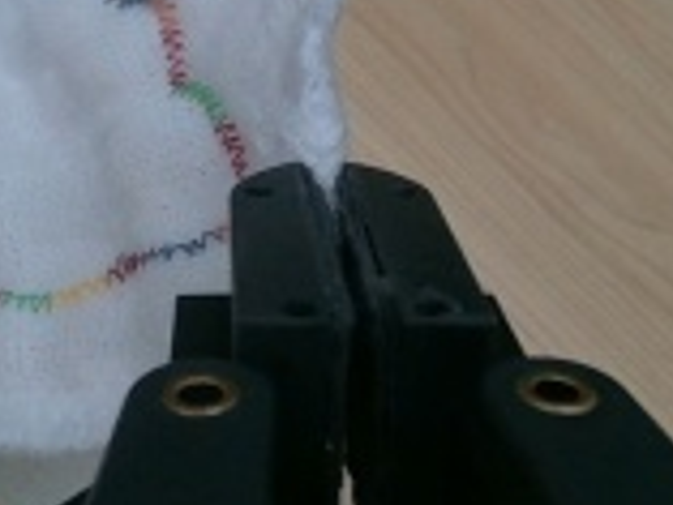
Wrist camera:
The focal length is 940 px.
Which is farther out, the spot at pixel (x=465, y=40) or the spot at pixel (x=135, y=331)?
the spot at pixel (x=465, y=40)

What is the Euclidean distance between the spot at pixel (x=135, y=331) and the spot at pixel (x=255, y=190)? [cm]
7.3cm

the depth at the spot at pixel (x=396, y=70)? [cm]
27.2cm

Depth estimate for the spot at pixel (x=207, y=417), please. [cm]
6.6cm

